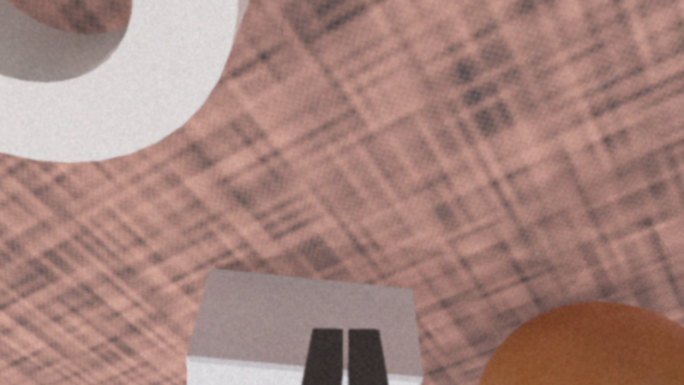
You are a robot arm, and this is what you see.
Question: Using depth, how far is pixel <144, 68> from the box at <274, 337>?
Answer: 6.1 cm

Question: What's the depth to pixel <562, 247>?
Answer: 13.3 cm

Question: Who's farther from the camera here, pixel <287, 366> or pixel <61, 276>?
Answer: pixel <61, 276>

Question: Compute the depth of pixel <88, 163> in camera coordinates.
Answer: 12.1 cm

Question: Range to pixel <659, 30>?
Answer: 10.4 cm

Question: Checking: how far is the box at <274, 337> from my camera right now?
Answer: 12.3 cm

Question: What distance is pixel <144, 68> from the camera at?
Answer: 8.8 cm

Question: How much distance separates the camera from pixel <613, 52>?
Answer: 10.6 cm

